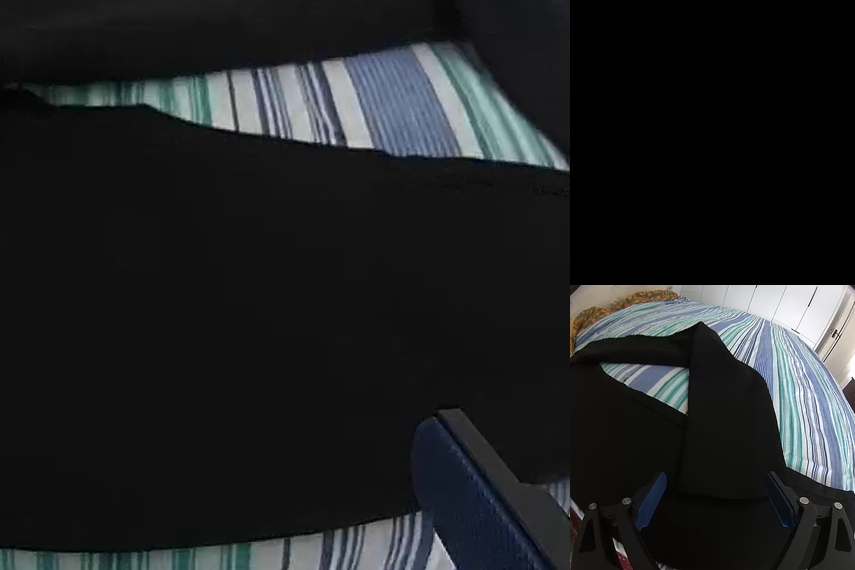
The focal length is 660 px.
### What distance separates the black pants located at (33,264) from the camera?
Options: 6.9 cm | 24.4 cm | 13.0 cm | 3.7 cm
24.4 cm

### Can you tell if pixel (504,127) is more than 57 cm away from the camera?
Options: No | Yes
No

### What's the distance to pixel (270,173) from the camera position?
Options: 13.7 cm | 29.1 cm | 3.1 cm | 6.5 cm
29.1 cm

